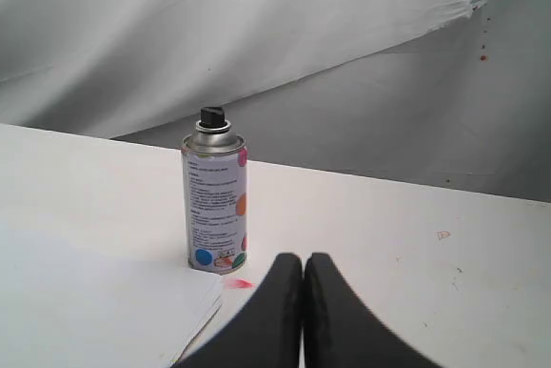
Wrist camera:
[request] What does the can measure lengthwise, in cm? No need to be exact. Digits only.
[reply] 16
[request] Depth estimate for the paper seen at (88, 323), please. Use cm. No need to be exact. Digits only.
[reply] 41
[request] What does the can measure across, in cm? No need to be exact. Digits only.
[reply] 6
